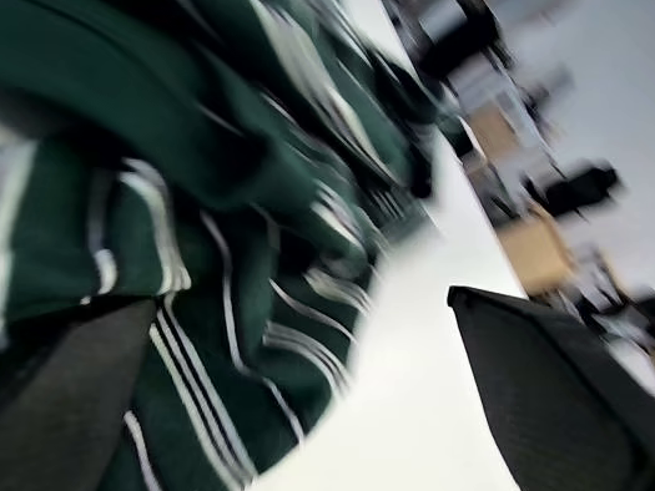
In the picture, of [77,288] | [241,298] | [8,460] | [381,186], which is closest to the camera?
[8,460]

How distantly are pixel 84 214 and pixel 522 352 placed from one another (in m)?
0.095

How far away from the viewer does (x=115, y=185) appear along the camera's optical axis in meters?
0.088

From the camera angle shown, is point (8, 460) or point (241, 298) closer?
point (8, 460)

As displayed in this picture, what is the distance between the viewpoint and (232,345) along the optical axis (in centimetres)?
10.6

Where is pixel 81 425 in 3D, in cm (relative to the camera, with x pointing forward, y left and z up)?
(7.0, 4.6, -3.4)

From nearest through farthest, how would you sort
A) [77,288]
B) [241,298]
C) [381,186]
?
[77,288], [241,298], [381,186]

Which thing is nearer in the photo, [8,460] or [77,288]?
[8,460]

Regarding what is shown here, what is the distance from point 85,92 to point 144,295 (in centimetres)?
5.0

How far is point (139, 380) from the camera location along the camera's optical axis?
90 mm

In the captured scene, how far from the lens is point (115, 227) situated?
0.086 metres

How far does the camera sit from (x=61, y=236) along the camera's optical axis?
0.257ft

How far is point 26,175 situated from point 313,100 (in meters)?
0.106

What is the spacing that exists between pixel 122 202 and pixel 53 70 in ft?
0.112

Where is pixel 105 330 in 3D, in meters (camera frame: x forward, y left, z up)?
(0.077, 0.046, -0.018)

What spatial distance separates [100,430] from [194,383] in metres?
0.025

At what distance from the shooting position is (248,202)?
11.6cm

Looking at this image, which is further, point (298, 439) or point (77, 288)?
point (298, 439)

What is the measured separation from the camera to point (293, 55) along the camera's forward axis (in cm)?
13.6

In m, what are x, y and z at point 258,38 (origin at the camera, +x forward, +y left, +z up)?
(0.121, 0.022, 0.066)

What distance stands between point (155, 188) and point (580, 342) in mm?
98

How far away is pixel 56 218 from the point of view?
0.079m

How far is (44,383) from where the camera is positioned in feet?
0.199
